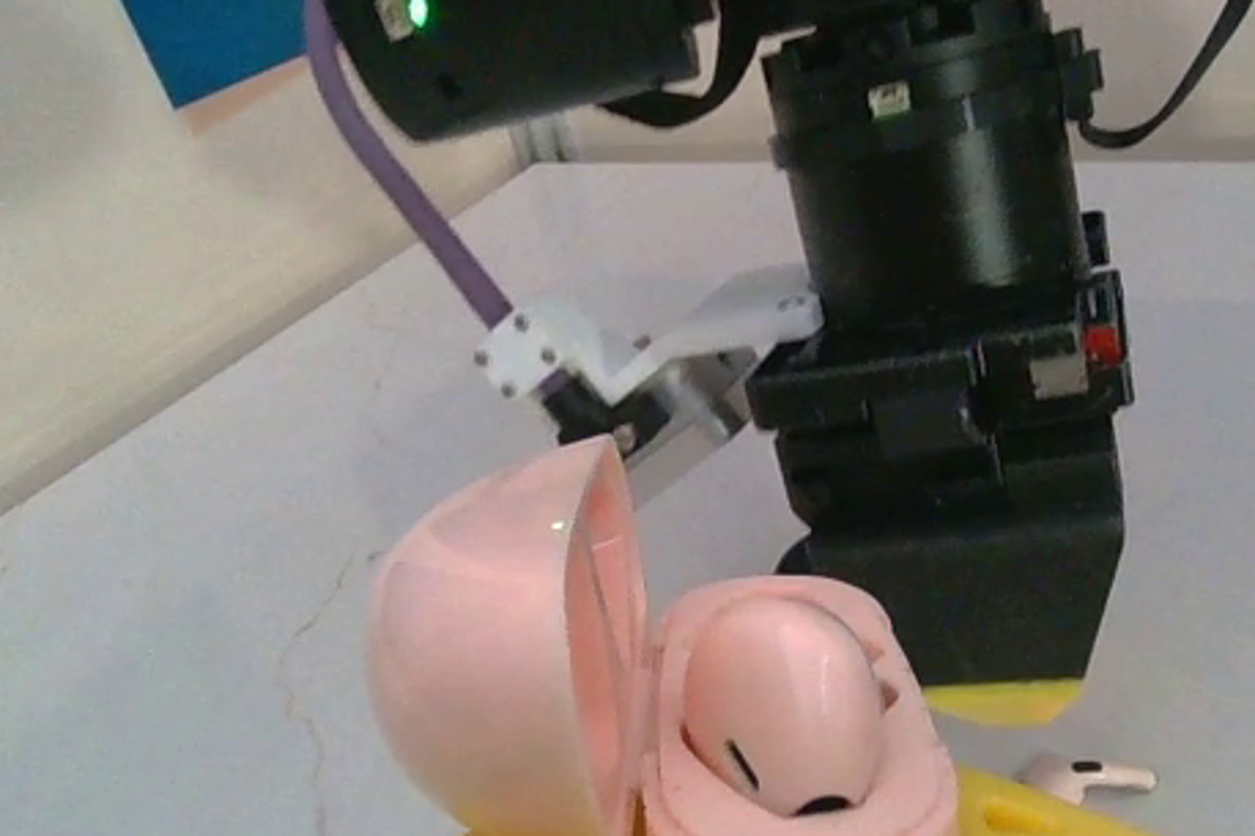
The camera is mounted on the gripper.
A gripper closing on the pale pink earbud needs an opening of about 0.013 m.
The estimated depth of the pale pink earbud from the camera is 0.065 m.
